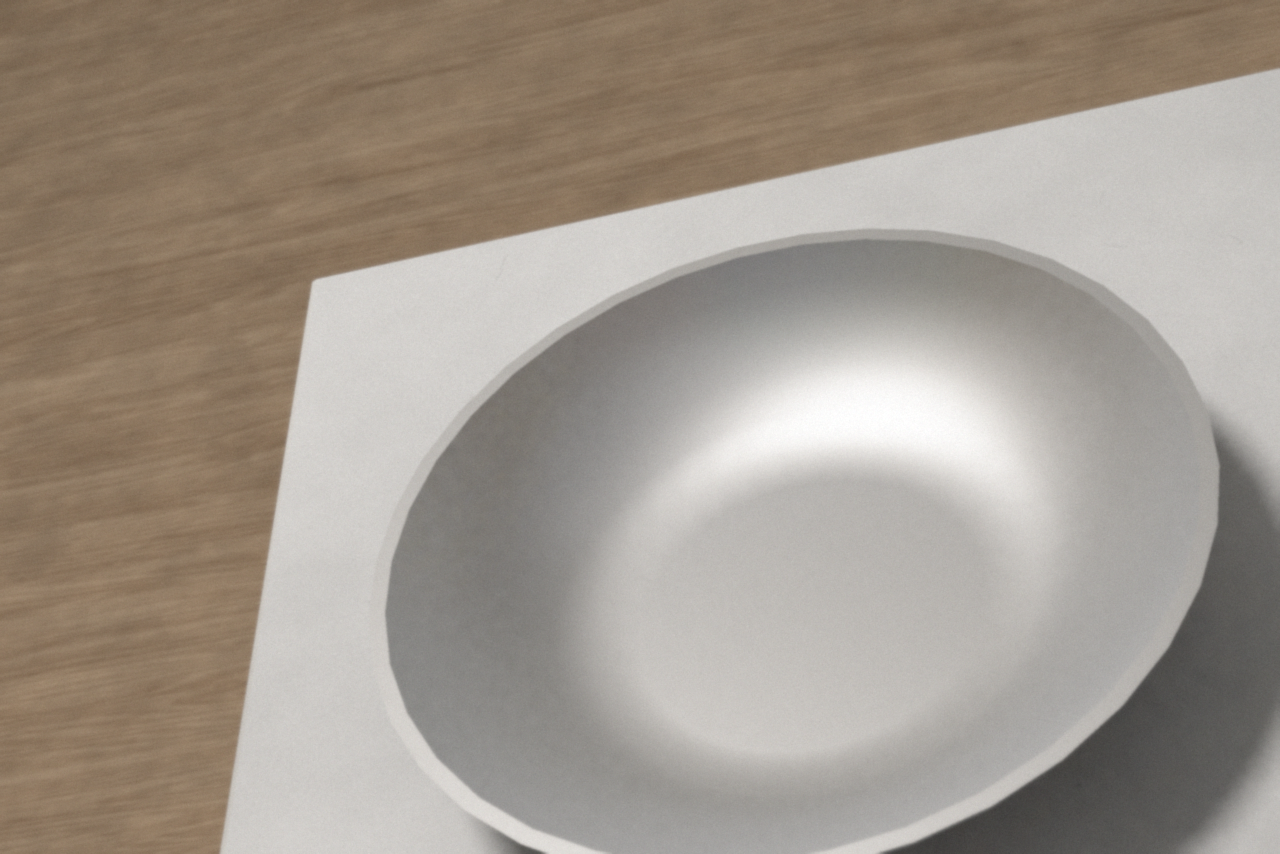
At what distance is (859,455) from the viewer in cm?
44.4

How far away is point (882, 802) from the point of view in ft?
1.25

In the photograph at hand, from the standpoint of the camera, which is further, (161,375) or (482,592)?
(161,375)

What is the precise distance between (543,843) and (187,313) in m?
1.79

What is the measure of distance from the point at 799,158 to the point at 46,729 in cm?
76.4

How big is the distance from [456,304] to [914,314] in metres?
0.11

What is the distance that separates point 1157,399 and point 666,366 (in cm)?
9.7

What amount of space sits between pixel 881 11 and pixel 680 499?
1744mm

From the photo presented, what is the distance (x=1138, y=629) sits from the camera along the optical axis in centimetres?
37.7

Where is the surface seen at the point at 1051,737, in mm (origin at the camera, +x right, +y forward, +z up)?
(63, 369, -47)

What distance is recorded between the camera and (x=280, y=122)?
2.28 m

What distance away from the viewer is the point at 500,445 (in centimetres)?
44.6

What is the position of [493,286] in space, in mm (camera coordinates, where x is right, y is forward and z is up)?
(-31, 517, 30)

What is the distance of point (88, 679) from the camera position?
1811 mm

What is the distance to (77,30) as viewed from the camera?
2.51 m

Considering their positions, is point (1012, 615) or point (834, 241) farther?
point (834, 241)

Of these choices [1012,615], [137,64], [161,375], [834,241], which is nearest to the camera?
[1012,615]

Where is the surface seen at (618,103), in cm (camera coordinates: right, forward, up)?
(-1.9, 214.9, 28.8)

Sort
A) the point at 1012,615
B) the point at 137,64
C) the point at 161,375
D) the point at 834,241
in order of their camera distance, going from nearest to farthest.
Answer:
the point at 1012,615 → the point at 834,241 → the point at 161,375 → the point at 137,64

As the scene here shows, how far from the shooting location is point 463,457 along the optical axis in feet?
1.45

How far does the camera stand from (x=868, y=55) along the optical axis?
6.876 ft

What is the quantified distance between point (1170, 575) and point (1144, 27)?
170.9 centimetres

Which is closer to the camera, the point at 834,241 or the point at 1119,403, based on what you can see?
the point at 1119,403
